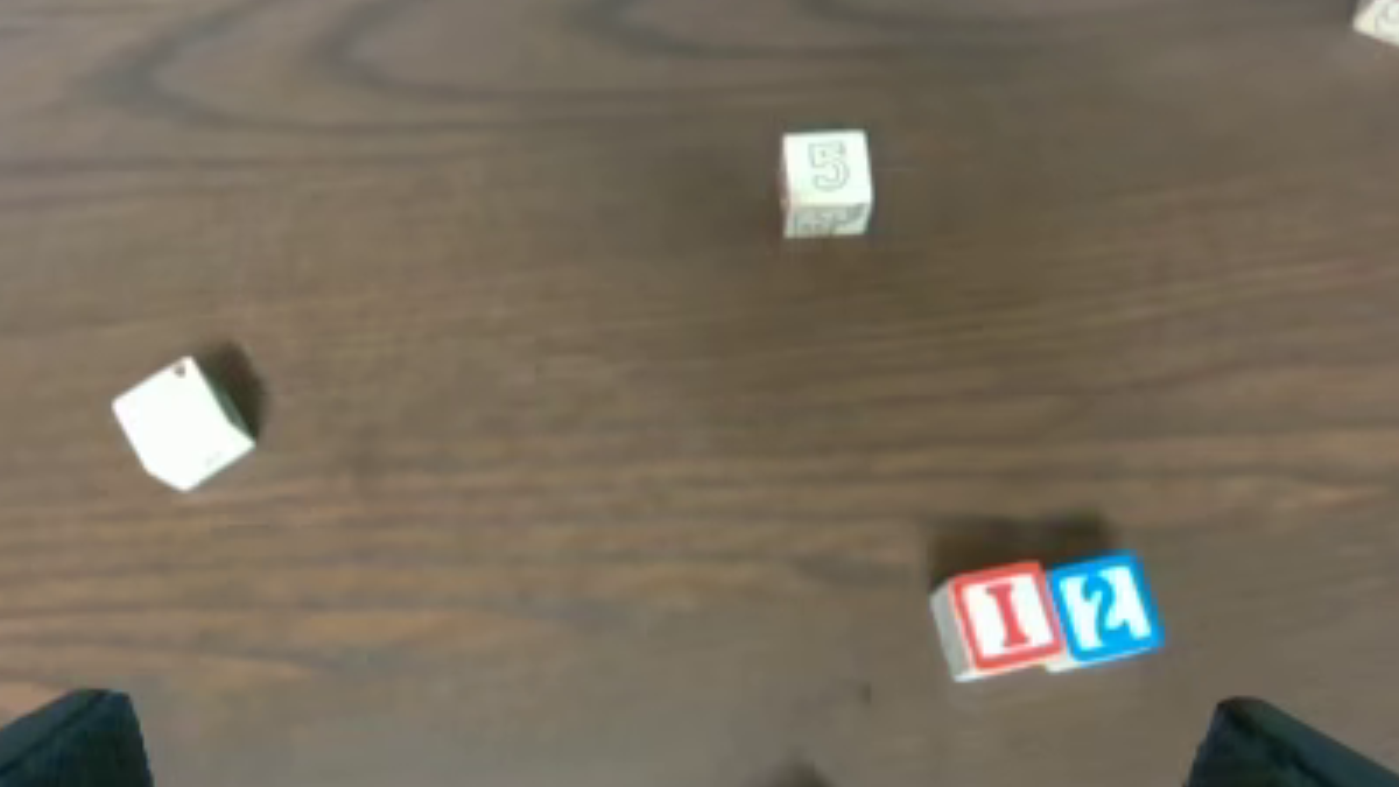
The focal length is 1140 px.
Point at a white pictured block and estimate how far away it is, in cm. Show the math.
Pixel: (183, 428)
Edges: (149, 377), (213, 473)
Apparent size = √((213 − 149)² + (473 − 377)²) = 115 px
Actual size ≈ 3.9 cm
Depth = focal length × actual size / apparent size = 1140 × 3.9 / 115 = 38.7 cm
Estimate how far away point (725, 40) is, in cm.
46.8
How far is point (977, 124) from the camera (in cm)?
45.0
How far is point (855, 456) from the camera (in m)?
0.403
